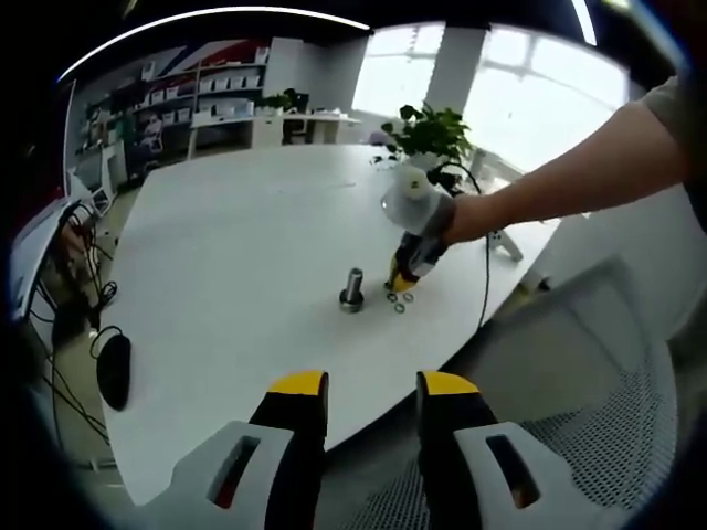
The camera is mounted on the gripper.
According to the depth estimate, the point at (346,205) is 61.5 cm from the camera.
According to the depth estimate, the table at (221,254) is 37.8 cm from the camera.
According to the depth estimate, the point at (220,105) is 334.0 cm from the camera.
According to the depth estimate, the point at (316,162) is 87.9 cm from the camera.
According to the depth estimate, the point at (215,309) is 29.1 cm from the camera.
